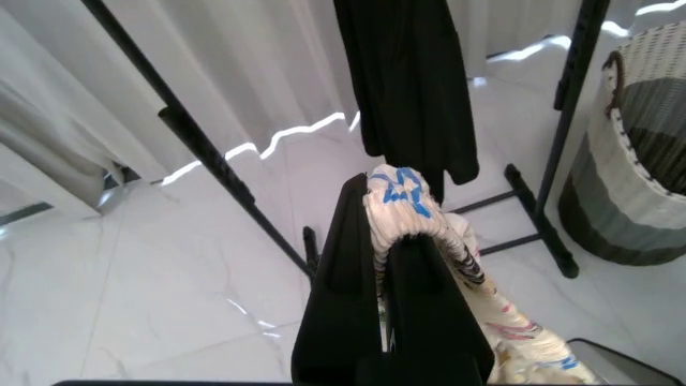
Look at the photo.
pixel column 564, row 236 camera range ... 1007 mm
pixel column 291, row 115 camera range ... 1536 mm
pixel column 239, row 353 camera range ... 1074 mm
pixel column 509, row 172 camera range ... 1156 mm
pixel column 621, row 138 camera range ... 638 mm
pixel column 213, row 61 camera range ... 1260 mm
